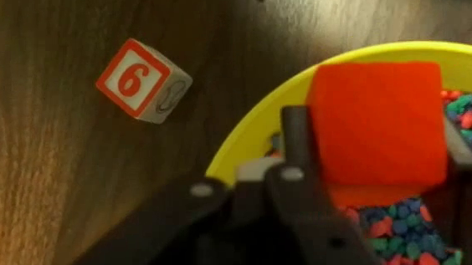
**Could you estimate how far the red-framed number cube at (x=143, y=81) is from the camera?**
Its depth is about 30.0 centimeters.

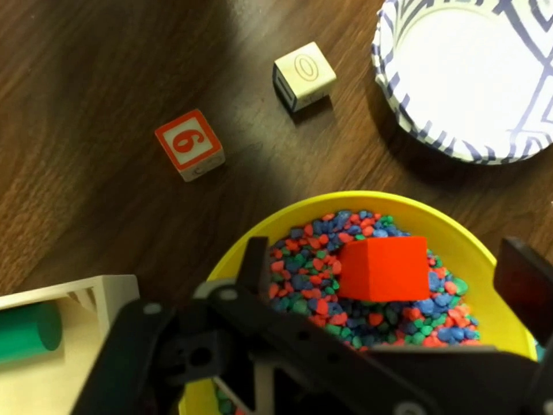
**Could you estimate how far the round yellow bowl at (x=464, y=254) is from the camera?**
Its depth is about 22.8 centimeters.

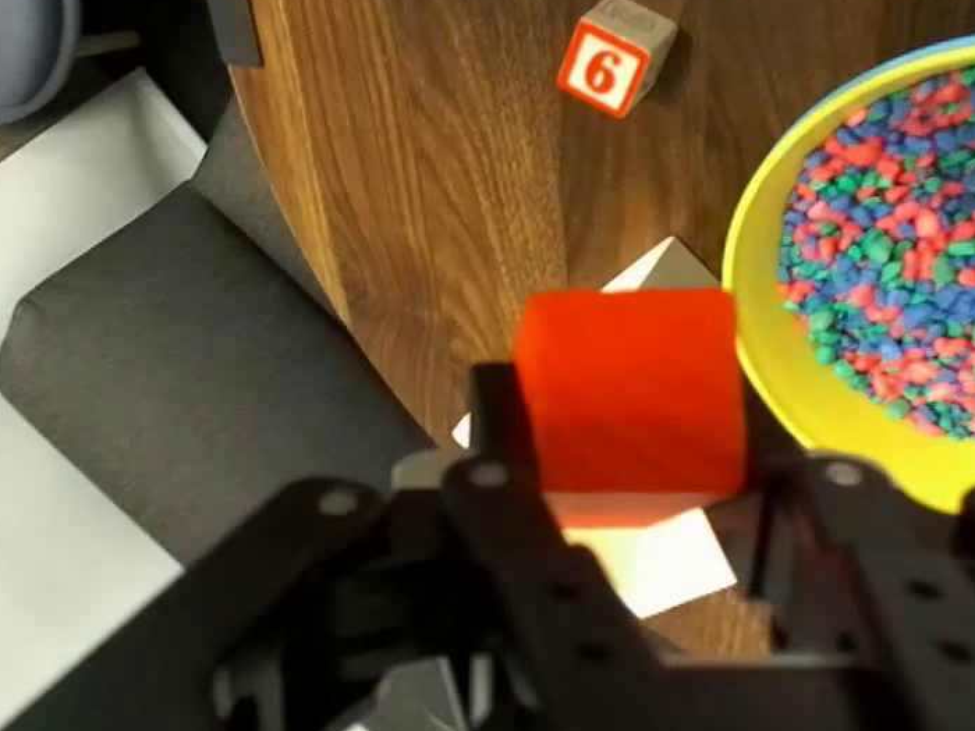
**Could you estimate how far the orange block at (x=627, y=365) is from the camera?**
Its depth is about 15.1 centimeters.

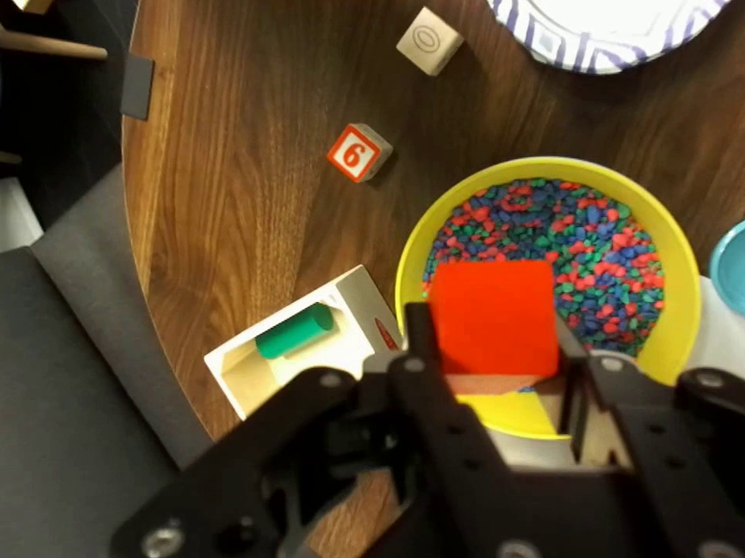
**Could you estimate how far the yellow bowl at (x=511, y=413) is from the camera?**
Its depth is about 38.2 centimeters.

